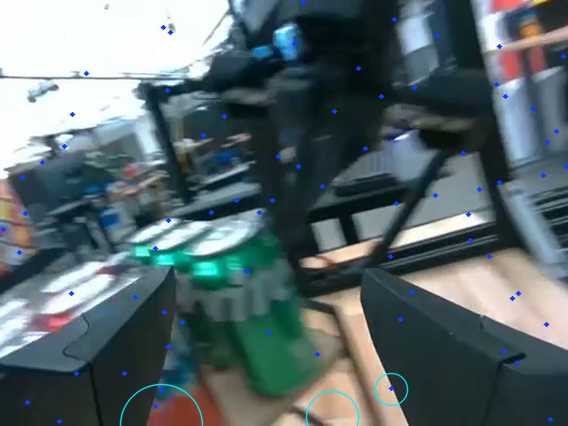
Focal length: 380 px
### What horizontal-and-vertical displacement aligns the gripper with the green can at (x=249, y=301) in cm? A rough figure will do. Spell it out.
left: zero centimetres, then down: eight centimetres

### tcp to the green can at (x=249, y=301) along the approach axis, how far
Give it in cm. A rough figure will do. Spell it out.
twelve centimetres

